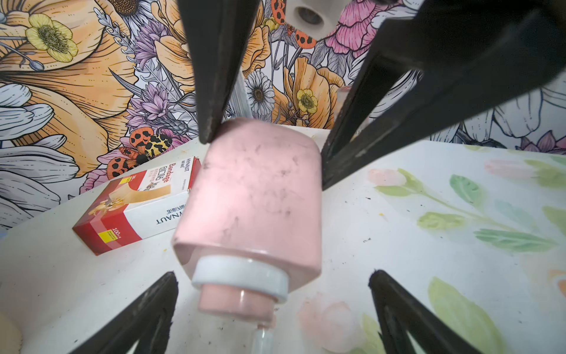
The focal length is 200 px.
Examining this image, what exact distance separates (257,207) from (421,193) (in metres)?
0.23

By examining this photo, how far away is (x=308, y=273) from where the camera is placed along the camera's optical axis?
0.238ft

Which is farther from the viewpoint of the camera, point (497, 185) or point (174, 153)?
point (174, 153)

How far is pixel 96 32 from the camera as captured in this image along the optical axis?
0.38 meters

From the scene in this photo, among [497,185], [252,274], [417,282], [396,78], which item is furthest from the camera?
[497,185]

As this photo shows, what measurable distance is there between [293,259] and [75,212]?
0.44 m

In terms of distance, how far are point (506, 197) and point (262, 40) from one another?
0.52 metres

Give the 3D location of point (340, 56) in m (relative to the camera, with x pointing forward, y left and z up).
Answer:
(0.401, -0.128, 0.216)

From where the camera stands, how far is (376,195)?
9.52 inches

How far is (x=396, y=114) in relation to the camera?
65 mm

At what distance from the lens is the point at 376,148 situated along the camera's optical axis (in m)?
0.07

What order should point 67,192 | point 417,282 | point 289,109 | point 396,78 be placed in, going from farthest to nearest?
point 289,109 > point 67,192 > point 417,282 > point 396,78

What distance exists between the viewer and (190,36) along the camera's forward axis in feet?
0.18

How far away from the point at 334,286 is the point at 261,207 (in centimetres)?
12.7

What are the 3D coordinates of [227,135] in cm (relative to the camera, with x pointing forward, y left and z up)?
(9.1, 2.3, 1.5)

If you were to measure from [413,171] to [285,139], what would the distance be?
247 millimetres

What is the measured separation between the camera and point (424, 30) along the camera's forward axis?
0.218ft

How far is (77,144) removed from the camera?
38.4 cm

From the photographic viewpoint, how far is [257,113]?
63.7cm

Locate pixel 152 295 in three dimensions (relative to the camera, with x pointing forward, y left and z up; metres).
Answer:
(0.075, 0.047, -0.044)

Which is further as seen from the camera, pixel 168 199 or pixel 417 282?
pixel 168 199

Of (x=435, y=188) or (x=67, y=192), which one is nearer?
(x=435, y=188)

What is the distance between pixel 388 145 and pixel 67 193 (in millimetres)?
551
